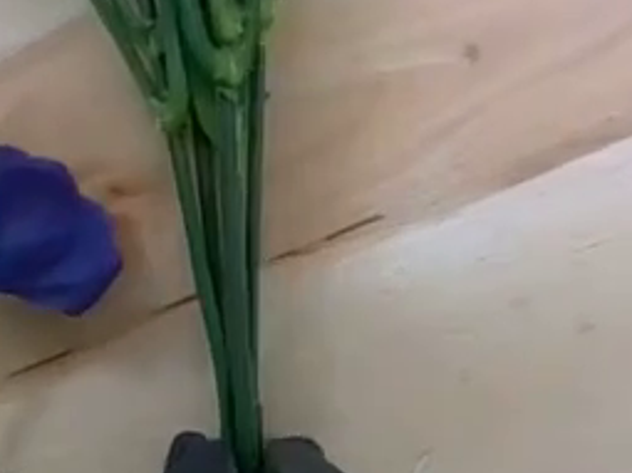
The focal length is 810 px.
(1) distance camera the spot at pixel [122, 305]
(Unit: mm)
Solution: 105 mm.
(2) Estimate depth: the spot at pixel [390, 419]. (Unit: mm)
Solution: 109 mm.
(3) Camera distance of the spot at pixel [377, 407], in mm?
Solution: 109 mm.
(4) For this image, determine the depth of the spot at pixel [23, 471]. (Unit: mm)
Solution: 105 mm.
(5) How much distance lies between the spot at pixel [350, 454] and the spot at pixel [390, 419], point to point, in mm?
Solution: 7 mm.
